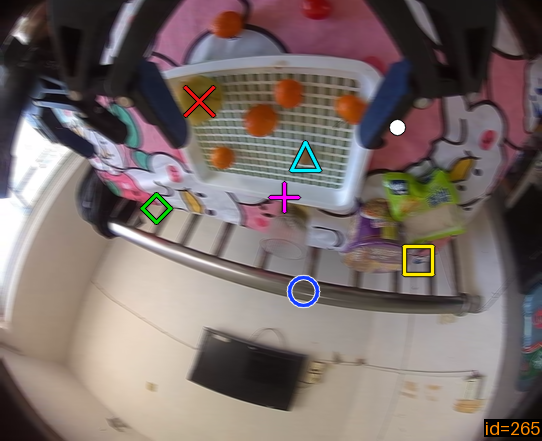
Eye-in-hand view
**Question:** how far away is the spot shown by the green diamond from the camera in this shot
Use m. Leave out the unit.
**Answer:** 1.939

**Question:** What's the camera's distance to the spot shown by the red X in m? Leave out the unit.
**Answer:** 0.219

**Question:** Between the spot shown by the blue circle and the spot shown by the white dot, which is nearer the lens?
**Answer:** spot shown by the white dot

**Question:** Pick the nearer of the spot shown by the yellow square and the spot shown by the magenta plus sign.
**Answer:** spot shown by the magenta plus sign

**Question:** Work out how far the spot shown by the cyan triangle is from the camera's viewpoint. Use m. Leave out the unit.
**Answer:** 0.300

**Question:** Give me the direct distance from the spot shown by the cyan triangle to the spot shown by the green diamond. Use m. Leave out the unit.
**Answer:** 2.082

